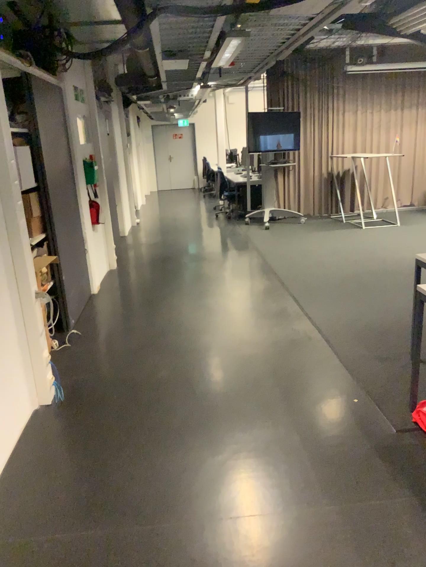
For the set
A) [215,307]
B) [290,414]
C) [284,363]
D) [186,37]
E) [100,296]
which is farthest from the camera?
[100,296]

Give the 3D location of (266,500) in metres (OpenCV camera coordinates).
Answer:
(0.23, 0.96, 2.04)

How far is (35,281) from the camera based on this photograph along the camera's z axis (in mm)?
3047

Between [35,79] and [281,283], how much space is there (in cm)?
293

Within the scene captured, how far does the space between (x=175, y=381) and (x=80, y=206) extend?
8.12 feet

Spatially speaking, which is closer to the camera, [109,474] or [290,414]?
[109,474]

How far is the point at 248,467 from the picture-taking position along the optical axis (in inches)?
88.4

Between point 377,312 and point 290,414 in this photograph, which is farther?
point 377,312

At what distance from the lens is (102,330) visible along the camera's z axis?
397 cm

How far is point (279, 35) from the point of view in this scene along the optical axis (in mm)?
3258

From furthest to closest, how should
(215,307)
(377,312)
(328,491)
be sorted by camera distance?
(215,307) > (377,312) > (328,491)

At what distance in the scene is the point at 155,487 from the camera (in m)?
2.15

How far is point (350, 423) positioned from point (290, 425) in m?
0.32

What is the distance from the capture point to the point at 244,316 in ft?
13.5

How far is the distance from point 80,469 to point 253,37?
289 cm

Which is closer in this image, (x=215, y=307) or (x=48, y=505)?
(x=48, y=505)

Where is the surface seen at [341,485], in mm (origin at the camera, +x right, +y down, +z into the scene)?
(574, 921, 2094)

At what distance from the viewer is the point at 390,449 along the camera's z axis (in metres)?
2.31

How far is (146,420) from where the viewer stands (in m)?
2.66

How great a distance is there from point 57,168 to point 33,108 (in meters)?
0.51

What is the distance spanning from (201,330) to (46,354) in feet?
4.44

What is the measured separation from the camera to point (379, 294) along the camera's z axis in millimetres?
4469

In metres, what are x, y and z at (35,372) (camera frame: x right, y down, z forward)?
(-1.03, 0.56, 2.77)
